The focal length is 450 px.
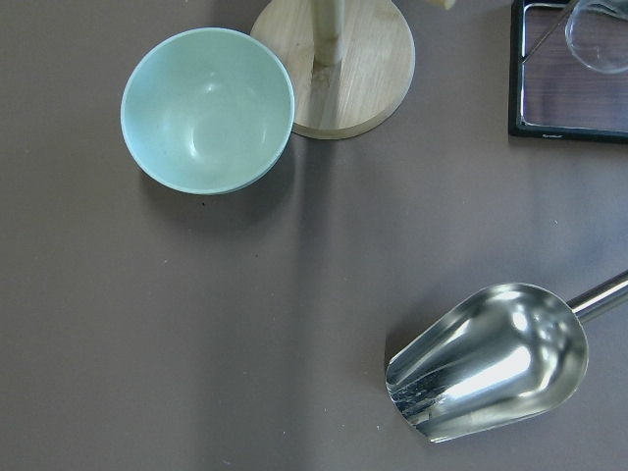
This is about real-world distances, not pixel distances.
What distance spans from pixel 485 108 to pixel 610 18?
155 millimetres

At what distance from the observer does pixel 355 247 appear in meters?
0.417

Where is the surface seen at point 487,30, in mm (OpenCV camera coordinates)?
(174, -204, 455)

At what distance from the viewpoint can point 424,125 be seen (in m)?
0.435

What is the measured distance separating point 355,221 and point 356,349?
116mm

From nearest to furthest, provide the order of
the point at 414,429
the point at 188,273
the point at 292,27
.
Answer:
the point at 414,429
the point at 188,273
the point at 292,27

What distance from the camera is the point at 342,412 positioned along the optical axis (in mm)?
393

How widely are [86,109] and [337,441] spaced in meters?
0.400

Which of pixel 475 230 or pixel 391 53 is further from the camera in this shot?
pixel 391 53

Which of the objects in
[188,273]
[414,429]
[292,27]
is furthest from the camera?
[292,27]

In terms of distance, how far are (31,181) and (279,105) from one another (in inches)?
10.09

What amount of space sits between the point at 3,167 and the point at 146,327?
8.80 inches

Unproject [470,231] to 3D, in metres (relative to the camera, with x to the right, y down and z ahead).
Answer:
(0.144, -0.003, 0.416)

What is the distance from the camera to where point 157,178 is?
38.8 cm

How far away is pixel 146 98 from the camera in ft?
1.355

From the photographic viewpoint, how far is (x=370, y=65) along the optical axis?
444mm

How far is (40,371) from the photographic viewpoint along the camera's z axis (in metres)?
0.410

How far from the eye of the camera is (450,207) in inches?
16.54

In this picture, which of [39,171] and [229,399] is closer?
[229,399]

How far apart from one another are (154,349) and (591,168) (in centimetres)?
43.6

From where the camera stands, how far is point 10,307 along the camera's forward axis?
16.69 inches

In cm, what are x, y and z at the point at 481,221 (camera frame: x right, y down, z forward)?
(15.4, -1.2, 41.7)
